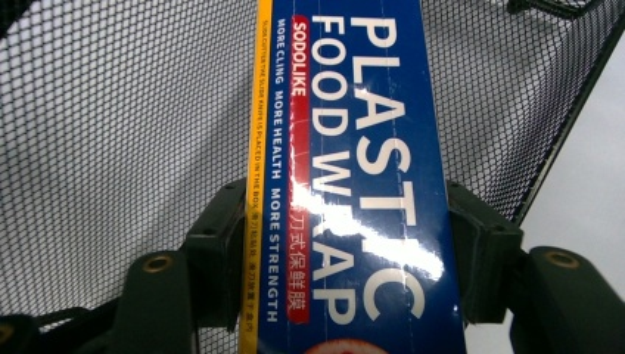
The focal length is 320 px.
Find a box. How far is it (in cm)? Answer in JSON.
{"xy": [350, 283], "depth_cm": 7.2}
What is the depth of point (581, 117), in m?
0.180
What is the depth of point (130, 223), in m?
0.213
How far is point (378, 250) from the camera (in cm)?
7.4
